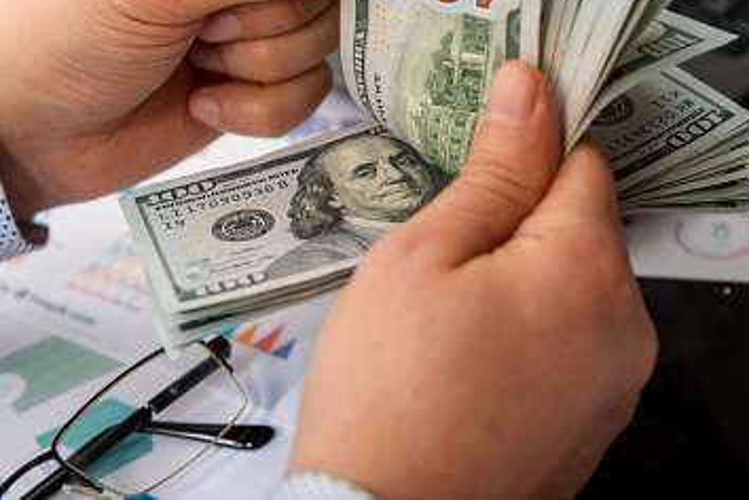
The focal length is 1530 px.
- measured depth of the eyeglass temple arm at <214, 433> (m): 0.45
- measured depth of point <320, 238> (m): 0.44
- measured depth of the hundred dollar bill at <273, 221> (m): 0.45
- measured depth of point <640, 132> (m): 0.44
